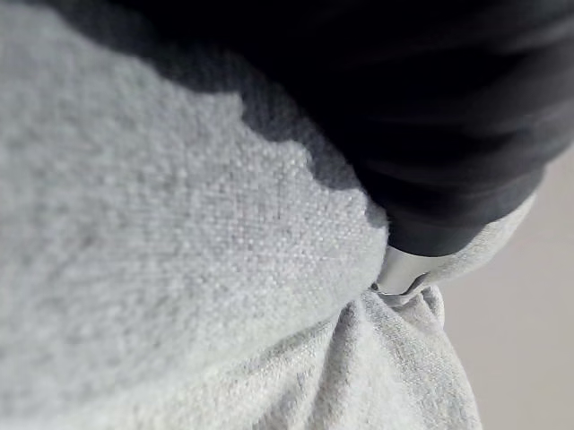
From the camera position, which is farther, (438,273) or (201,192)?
(438,273)

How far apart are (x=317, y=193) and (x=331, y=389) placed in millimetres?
61

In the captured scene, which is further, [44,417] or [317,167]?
[317,167]

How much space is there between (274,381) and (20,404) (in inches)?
2.16

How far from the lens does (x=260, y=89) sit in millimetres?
62

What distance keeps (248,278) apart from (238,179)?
26 mm

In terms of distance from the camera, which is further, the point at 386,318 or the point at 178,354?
the point at 386,318

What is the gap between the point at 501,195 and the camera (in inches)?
2.86

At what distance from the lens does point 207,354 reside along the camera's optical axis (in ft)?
0.227

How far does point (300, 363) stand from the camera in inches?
3.24

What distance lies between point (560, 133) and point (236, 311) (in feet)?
0.292

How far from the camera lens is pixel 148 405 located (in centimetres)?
6.0

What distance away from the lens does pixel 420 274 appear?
0.348 feet

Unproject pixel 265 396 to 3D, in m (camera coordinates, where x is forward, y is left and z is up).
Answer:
(0.075, 0.008, -0.048)

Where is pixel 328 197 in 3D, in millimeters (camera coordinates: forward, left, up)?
(76, -10, 7)

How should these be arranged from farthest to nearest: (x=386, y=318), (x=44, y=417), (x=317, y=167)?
(x=386, y=318)
(x=317, y=167)
(x=44, y=417)

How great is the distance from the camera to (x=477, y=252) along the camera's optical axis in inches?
3.81

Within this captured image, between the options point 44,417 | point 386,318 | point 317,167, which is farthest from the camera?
point 386,318

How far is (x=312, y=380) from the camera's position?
83 mm

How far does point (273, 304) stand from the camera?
0.250ft

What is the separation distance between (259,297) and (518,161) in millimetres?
70

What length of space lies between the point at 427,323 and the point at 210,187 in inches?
4.12

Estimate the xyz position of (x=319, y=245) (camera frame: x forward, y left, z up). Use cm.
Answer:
(7.8, -0.7, -0.6)
